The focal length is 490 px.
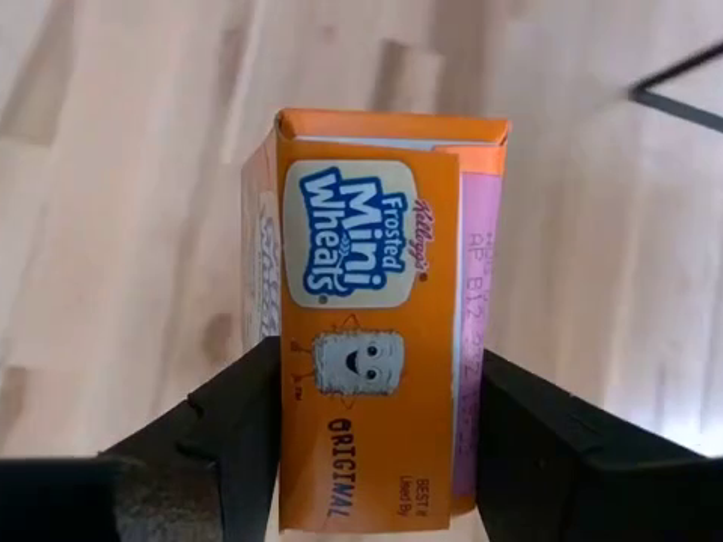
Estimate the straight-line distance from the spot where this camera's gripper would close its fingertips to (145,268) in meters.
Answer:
0.22

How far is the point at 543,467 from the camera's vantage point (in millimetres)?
68

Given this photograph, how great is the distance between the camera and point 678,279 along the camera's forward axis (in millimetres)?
402

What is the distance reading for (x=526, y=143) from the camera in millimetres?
367

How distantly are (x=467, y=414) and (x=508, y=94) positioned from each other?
13.15 inches

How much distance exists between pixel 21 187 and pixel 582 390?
1.303 ft

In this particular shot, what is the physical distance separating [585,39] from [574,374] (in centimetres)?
25.5

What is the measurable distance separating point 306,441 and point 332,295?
2.5 cm

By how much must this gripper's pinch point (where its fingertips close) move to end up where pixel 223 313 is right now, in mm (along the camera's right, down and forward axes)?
(-88, 8, 187)

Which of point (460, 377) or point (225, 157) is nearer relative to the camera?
point (460, 377)

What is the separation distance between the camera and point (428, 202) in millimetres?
75

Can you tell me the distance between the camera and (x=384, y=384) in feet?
0.26

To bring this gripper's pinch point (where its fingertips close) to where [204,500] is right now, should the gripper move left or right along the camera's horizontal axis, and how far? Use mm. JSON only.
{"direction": "left", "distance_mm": 20}

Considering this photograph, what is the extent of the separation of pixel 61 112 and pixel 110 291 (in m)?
0.11

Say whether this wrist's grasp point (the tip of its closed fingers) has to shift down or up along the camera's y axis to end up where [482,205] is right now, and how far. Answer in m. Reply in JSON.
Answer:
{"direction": "up", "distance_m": 0.029}

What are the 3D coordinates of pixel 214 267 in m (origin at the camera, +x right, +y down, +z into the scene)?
(-0.091, -0.002, 0.296)

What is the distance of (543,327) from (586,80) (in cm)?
19.3

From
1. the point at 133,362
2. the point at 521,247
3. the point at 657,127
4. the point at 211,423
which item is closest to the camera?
the point at 211,423

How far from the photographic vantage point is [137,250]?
0.28 metres

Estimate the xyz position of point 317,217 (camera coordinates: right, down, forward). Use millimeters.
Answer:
(-7, -8, 74)

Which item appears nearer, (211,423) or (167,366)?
(211,423)

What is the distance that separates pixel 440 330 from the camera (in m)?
0.08

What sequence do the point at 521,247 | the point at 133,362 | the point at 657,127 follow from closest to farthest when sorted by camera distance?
the point at 133,362 < the point at 521,247 < the point at 657,127

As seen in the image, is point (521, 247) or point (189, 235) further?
point (521, 247)

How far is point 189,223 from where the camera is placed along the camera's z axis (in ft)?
0.96

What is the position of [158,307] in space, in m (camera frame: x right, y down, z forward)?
(-0.122, 0.022, 0.285)

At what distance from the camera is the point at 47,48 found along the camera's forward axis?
27.3 centimetres
